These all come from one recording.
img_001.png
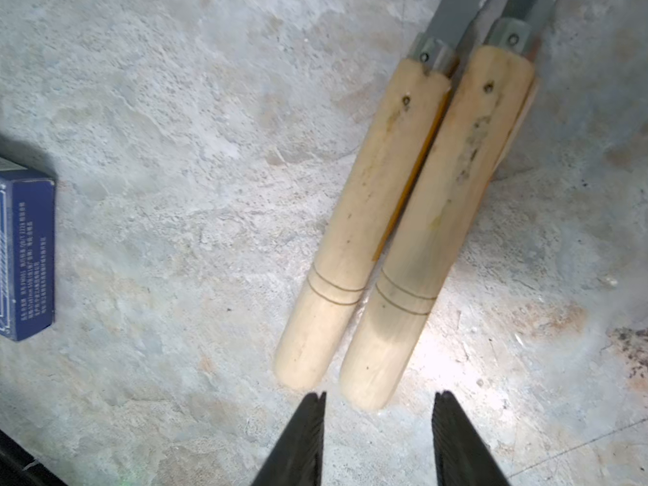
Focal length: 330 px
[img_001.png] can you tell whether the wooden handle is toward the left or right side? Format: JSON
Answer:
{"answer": "right"}
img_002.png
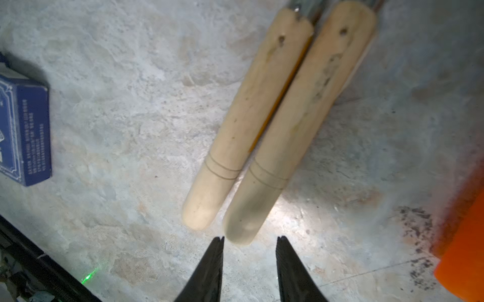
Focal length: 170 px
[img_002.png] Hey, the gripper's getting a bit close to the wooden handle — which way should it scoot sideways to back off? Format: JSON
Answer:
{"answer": "left"}
